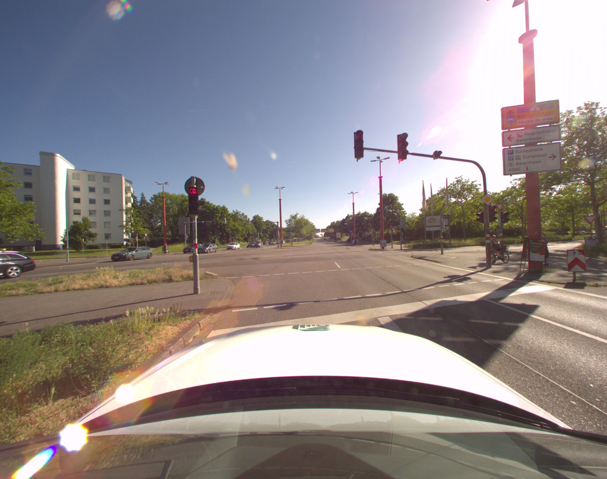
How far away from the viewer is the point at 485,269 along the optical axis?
430 inches

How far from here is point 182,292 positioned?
23.0ft

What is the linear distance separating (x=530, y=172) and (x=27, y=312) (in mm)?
17111

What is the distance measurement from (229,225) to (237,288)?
62487mm

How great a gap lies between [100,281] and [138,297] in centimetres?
373

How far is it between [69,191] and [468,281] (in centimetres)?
7574

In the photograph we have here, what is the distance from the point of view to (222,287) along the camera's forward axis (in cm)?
780

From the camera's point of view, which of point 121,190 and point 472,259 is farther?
point 121,190

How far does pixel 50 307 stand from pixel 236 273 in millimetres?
6214

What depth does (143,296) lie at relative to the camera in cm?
673

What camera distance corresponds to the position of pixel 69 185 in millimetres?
52178

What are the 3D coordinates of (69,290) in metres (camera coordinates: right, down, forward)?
(-8.49, 1.84, 8.10)

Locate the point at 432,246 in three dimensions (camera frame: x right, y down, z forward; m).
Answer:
(16.84, 1.18, 30.77)

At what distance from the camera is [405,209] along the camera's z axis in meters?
65.5

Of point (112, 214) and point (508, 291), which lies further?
point (112, 214)

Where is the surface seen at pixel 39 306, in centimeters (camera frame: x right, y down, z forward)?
(-714, 179, 606)

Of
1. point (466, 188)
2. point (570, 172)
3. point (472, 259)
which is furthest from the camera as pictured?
point (466, 188)

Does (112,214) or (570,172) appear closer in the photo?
(570,172)

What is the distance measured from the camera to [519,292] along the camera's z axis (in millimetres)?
6241

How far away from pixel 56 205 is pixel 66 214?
3.78 meters

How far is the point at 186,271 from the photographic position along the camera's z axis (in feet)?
32.6

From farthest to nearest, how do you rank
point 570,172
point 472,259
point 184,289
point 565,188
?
point 565,188 → point 570,172 → point 472,259 → point 184,289

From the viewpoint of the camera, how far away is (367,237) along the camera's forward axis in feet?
256
